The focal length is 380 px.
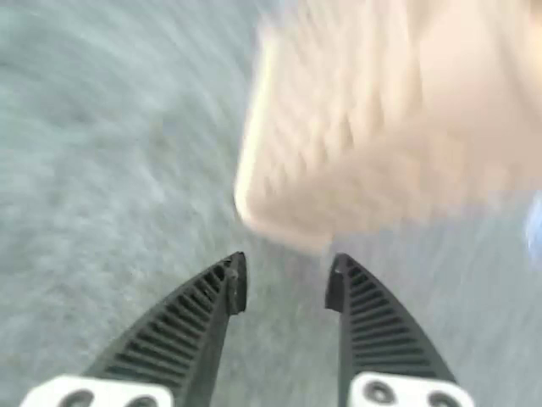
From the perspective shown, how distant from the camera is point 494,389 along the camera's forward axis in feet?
0.985

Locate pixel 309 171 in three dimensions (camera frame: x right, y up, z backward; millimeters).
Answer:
(12, 13, -159)

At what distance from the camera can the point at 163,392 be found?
0.074 metres

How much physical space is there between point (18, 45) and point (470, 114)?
0.196 m

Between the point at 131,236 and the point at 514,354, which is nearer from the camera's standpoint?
the point at 131,236

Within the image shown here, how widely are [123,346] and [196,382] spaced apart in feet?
0.060

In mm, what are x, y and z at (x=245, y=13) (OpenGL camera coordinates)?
(-23, 125, -254)

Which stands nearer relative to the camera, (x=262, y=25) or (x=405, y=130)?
(x=405, y=130)

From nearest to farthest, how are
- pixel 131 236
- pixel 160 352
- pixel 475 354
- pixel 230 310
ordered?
pixel 160 352
pixel 230 310
pixel 131 236
pixel 475 354

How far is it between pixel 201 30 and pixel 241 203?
0.359 feet

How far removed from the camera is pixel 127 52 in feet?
0.674

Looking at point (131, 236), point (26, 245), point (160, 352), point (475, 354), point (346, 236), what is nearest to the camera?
point (160, 352)

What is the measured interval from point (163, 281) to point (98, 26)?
137 millimetres

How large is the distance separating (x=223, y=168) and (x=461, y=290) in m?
0.215

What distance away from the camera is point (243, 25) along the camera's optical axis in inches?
9.87

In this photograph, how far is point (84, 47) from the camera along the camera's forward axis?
19.4cm

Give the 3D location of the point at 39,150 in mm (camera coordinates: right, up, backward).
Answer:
(-109, 24, -174)

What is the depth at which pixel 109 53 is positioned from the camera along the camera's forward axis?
7.89 inches

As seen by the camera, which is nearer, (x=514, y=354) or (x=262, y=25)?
(x=262, y=25)

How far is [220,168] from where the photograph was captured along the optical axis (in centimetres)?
21.9

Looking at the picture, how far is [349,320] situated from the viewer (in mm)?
100

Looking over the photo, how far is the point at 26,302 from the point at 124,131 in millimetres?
90

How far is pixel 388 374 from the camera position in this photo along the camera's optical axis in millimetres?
81
